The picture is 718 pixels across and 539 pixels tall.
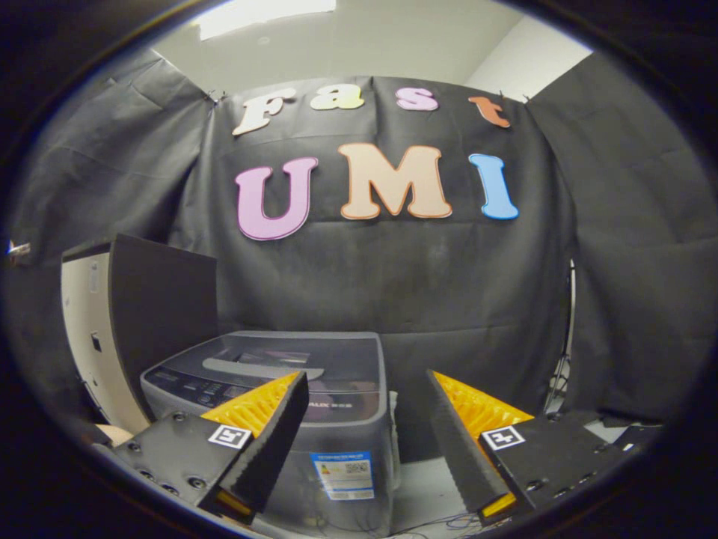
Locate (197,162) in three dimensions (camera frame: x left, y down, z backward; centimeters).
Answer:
(68.5, -51.7, -76.2)

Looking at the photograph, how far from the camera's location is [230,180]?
0.766m

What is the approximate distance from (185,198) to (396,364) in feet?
3.358

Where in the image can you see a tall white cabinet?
(86, 329)

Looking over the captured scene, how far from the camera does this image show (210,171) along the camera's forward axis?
0.778 meters

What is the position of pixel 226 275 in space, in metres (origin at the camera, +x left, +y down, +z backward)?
(0.455, 0.017, -0.752)

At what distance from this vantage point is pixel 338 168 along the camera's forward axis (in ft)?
2.335

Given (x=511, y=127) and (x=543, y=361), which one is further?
(x=511, y=127)

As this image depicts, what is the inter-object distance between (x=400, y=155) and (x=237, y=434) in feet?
2.748

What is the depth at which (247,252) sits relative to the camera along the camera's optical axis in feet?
2.443

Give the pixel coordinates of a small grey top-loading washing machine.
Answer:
(339, 457)

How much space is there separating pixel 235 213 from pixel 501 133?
1103 millimetres

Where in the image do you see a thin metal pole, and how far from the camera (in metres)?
(569, 337), 0.663 metres

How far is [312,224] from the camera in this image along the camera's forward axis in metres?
0.708

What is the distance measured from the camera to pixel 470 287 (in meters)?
0.674

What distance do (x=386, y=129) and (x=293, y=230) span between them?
525mm

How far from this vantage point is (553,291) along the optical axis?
663 millimetres

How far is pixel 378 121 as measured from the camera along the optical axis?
74.1 cm

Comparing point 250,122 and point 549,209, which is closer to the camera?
point 549,209

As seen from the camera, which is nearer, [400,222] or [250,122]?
[400,222]
